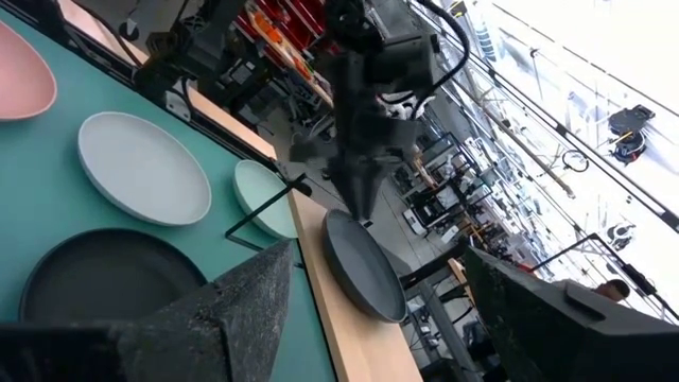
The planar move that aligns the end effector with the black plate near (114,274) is 25.6 cm to the left and 15.6 cm down.
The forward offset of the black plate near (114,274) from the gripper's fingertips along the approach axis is 21.6 cm.
